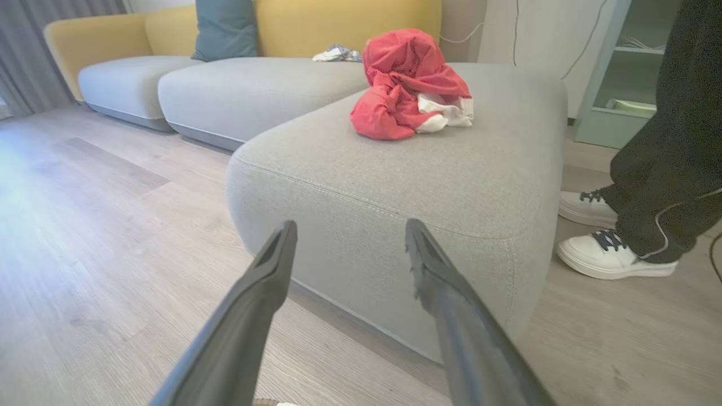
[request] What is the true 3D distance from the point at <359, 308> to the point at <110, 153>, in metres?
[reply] 1.692 m
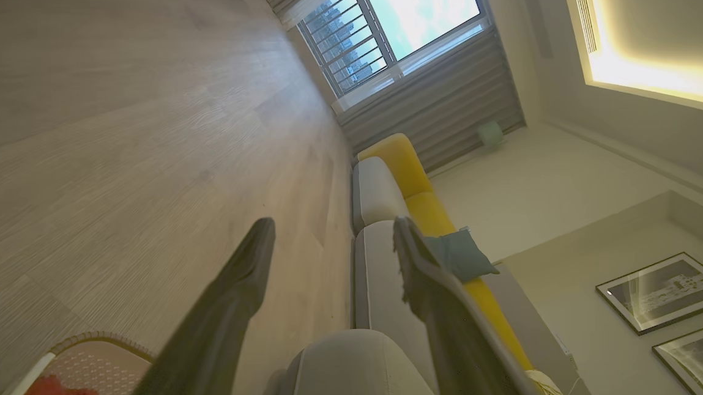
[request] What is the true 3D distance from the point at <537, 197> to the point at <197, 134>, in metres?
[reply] 2.894 m
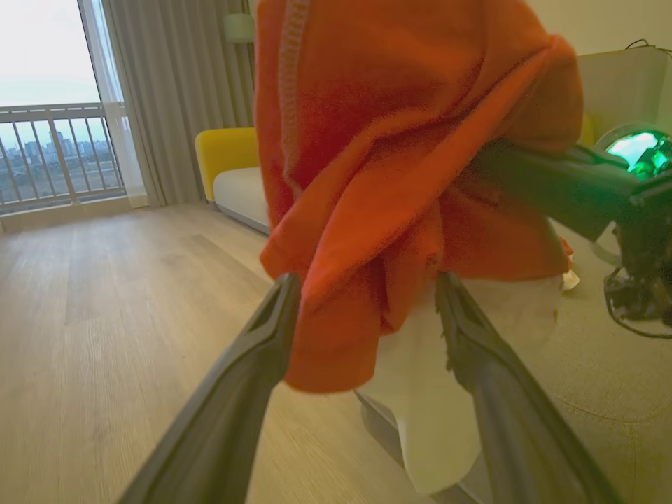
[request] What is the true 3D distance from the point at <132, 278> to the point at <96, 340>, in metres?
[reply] 0.554 m
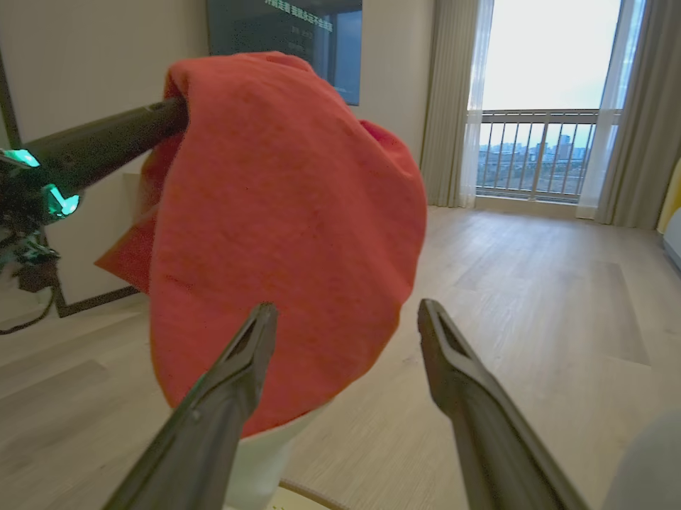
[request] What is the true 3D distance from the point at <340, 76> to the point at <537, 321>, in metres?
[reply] 1.783 m
